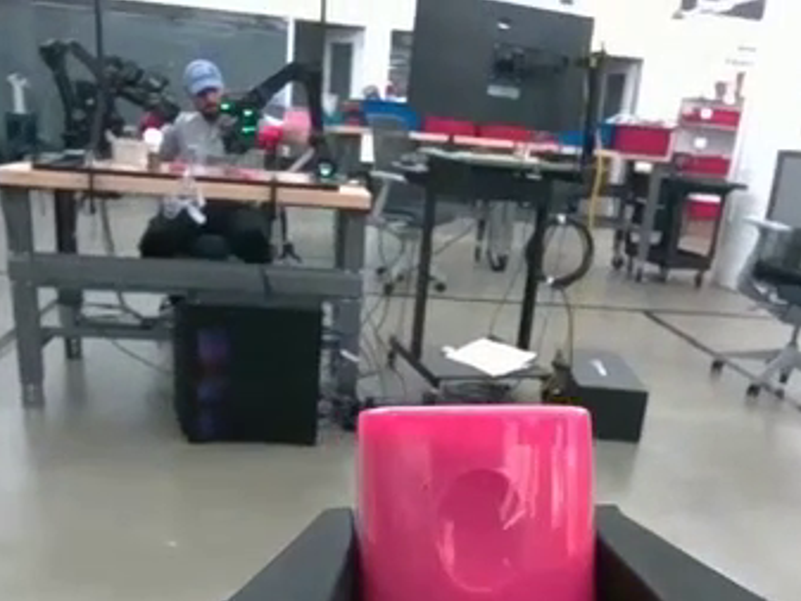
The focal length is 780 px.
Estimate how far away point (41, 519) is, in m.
2.14
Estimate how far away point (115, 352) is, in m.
3.45
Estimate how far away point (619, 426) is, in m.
3.09
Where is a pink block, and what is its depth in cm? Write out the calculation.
Pixel: (476, 507)
Opposite edges: (360, 558), (593, 558)
Apparent size = 593 - 360 = 233 px
True size ≈ 2.7 cm
Distance from the camera = focal length · true size / apparent size = 780 · 2.7 / 233 = 9.0 cm
